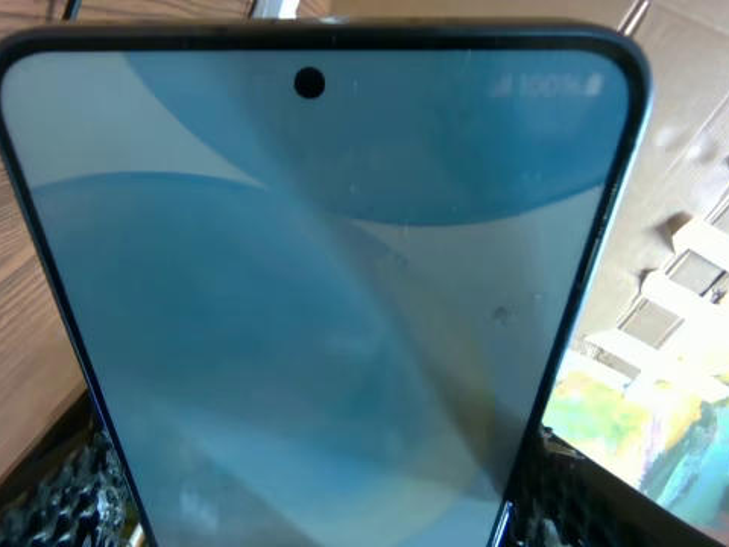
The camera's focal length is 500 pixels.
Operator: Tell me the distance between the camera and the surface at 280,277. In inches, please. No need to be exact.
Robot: 3 inches.
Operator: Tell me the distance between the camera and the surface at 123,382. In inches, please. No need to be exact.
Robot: 3 inches.
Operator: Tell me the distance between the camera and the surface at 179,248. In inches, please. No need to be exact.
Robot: 3 inches.
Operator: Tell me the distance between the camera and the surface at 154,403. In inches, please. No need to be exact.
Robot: 3 inches.
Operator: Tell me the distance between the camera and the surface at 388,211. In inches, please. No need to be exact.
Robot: 3 inches.
